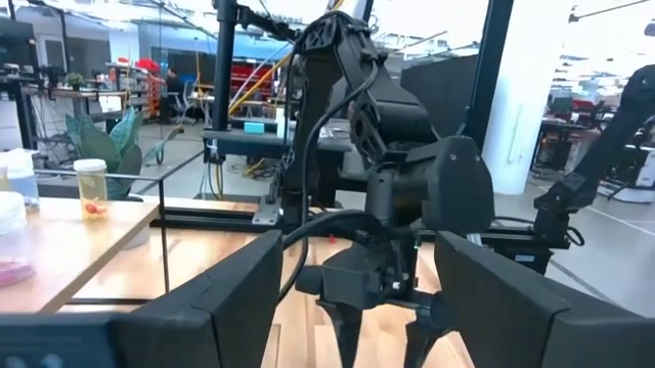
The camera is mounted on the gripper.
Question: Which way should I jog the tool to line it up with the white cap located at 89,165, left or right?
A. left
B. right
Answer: A

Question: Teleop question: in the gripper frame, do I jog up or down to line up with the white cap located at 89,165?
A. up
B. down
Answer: B

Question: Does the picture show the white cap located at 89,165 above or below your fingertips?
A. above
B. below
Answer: A

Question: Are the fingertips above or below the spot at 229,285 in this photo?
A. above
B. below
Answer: A

